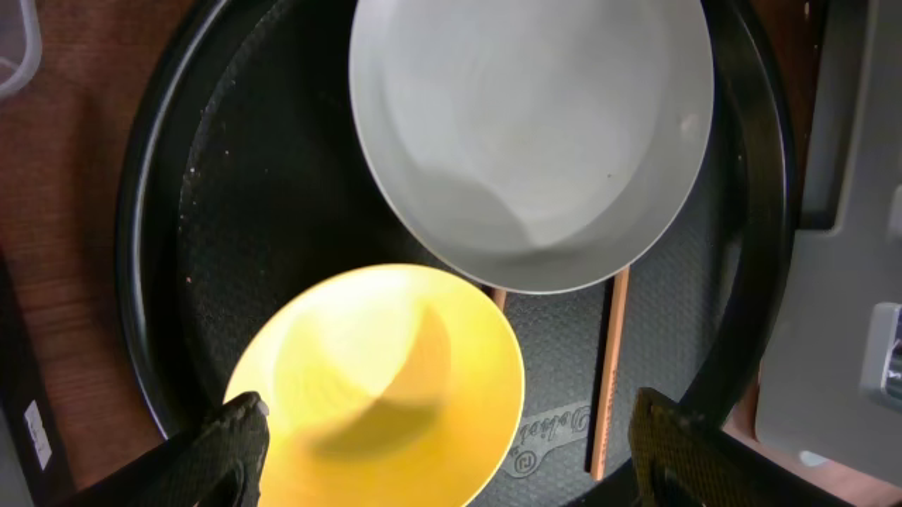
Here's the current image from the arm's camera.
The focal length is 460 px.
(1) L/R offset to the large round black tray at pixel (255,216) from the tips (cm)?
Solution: Left by 8.2 cm
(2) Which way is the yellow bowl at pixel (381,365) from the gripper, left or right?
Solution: Left
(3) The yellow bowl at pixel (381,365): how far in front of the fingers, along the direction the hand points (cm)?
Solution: 10.3 cm
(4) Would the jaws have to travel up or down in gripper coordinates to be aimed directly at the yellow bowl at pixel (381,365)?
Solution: Down
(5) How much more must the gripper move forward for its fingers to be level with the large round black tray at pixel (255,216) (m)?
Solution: 0.110 m
